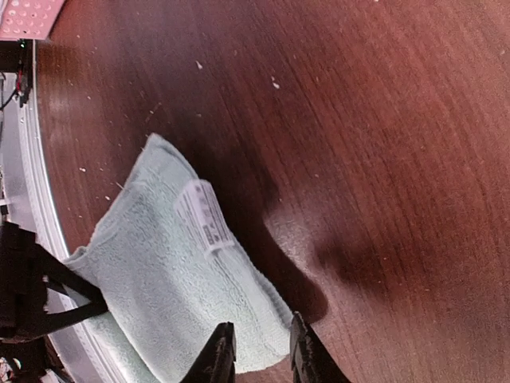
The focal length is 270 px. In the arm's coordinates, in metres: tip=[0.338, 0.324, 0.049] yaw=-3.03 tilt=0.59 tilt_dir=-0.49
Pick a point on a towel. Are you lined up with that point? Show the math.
Towel: at (169, 293)
Going straight down, the gripper lands at: (297, 297)
Gap right in the image ≈ -0.077 m
Gap up in the image ≈ -0.012 m
Image right, in the arm's axes = (cos(yaw), sin(yaw)) = (cos(-3.03), sin(-3.03)) = (-0.994, -0.111)
Image up, in the arm's axes = (-sin(yaw), cos(yaw)) = (0.111, -0.994)
Move = gap right * image right + gap up * image up = -0.077 * (-0.994, -0.111) + (-0.012) * (0.111, -0.994) = (0.075, 0.020) m
Goal = tip + move = (0.338, 0.324) + (0.075, 0.020) = (0.413, 0.344) m
Length of the move = sqrt(0.075^2 + 0.020^2) = 0.078 m
Lined up (within 0.02 m)? 0.078 >= 0.02, so no
